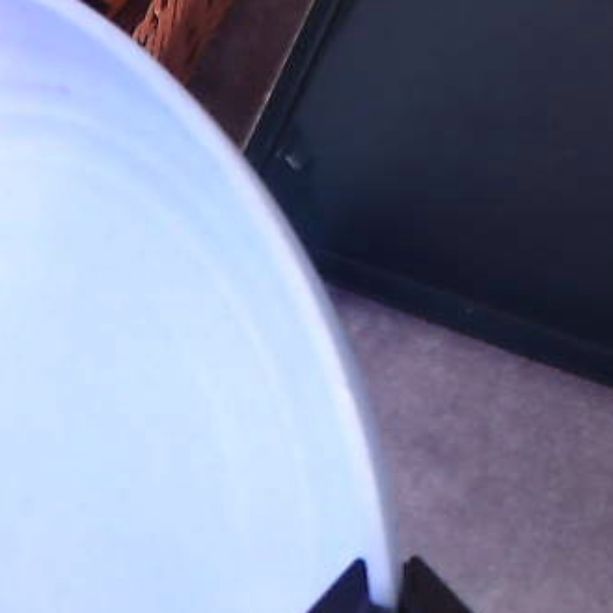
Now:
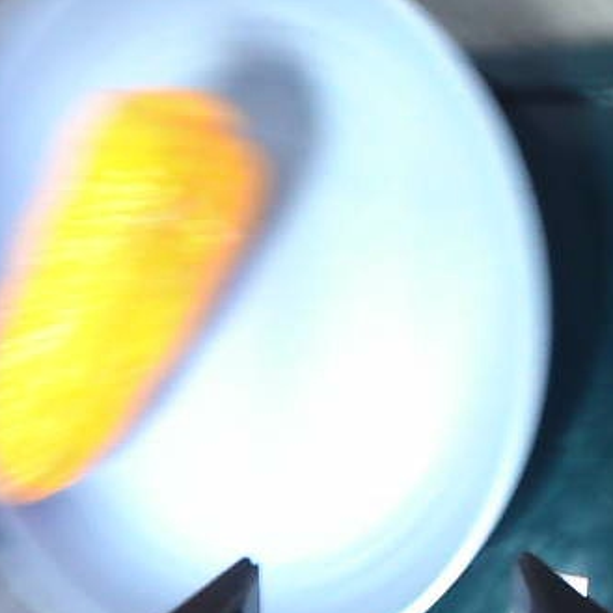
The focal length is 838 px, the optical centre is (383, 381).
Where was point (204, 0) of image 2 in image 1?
out of view
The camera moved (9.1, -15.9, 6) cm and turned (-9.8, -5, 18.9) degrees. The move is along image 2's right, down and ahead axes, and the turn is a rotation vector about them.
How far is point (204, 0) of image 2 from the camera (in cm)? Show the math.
Match in image 1: out of view, so can't triangulate
Estimated depth ~ 22.4 cm
